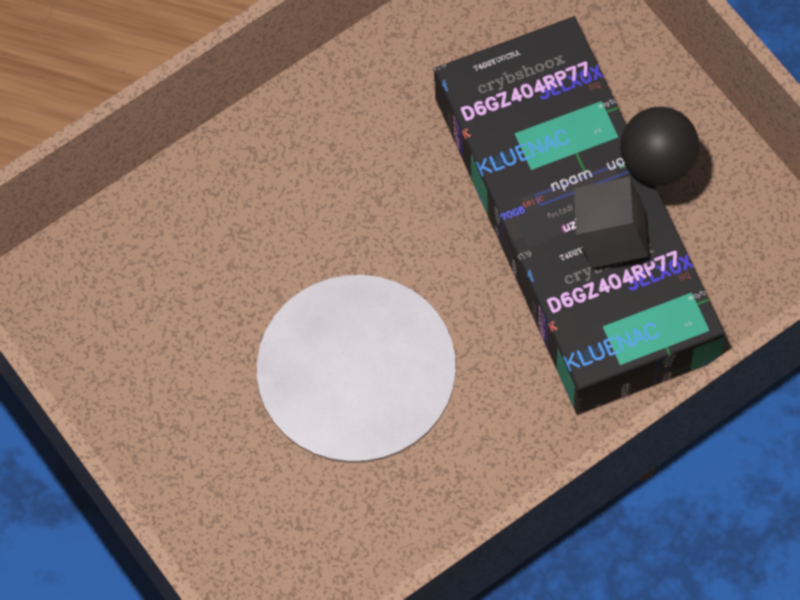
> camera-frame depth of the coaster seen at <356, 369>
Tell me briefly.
Roughly 5.1 ft.
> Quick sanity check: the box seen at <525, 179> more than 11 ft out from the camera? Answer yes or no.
No
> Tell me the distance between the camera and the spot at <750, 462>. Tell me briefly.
About 5.0 ft from the camera.
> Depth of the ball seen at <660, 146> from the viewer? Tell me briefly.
Estimated at 5.0 ft.
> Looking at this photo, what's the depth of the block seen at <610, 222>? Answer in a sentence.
Its depth is about 4.9 ft.
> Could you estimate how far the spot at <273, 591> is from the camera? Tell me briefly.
About 4.9 ft from the camera.
